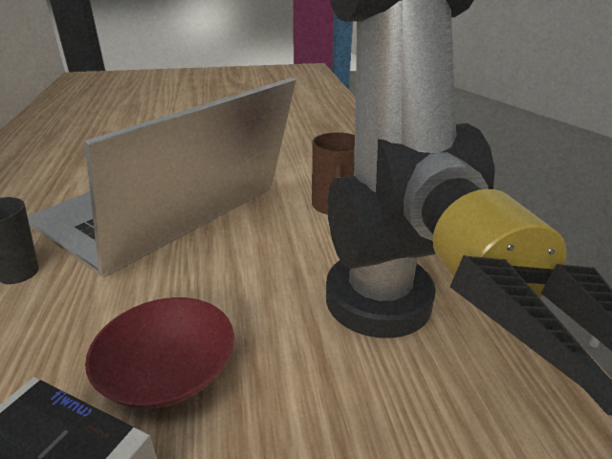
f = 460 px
- Which one's nearer, the laptop at (169, 178) or point (503, 382)?
1: point (503, 382)
2: the laptop at (169, 178)
- 1: point (503, 382)
- How far off is point (97, 375) from whoever took this picture?
1: 74 centimeters
2: 44 centimeters
- 2: 44 centimeters
- Answer this for the image: point (304, 360) closer to the camera than point (26, 405)?
1: No
2: Yes
- 1: No
- Distance of the bowl at (160, 352) from the lens?
1: 50 centimeters
2: 96 centimeters
- 1: 50 centimeters
- How far into the scene is point (347, 232), counting from the camera?
1: 79 centimeters
2: 29 centimeters
3: 48 centimeters
- 3: 48 centimeters
